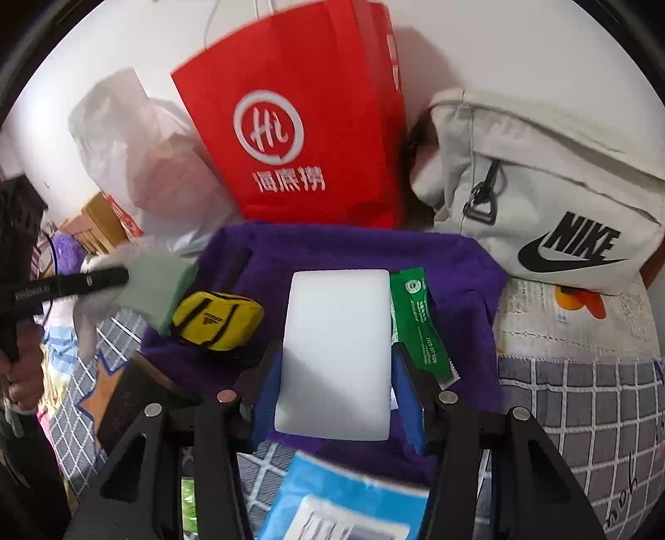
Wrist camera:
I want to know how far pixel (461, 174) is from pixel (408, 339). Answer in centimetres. 16.2
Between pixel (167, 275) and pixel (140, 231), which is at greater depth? pixel (140, 231)
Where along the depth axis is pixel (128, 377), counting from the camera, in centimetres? 17.7
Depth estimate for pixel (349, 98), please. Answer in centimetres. 17.3
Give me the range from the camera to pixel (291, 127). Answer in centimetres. 21.0
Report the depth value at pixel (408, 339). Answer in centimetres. 20.4
